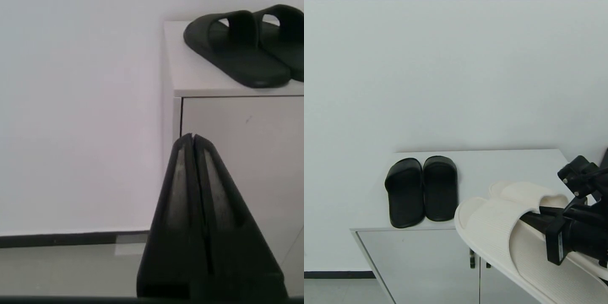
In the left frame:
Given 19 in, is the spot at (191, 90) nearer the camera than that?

Yes.

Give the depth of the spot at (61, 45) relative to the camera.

599 mm.

